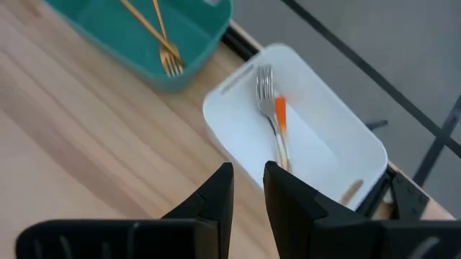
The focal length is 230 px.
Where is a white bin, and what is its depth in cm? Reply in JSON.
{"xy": [331, 165], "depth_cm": 32.4}
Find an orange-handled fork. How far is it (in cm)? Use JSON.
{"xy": [276, 133], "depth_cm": 32.4}
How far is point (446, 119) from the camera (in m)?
1.455
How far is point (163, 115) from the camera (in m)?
0.315
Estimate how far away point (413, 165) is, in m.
1.324
